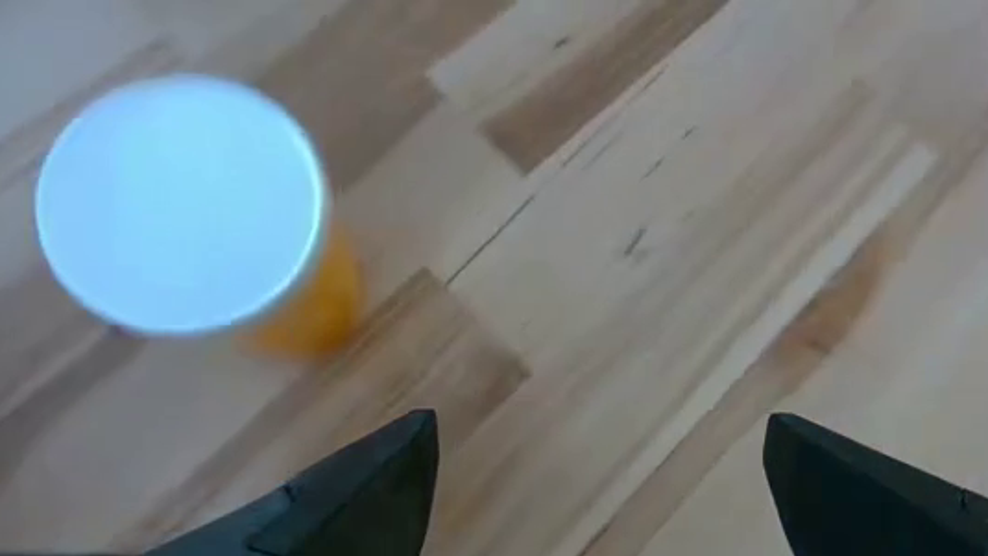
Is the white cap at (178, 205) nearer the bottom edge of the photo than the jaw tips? no
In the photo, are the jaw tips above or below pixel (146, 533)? above
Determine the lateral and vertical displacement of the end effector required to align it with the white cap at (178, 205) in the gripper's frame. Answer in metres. left by 0.075 and up by 0.042
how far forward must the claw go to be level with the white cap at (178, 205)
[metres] 0.006
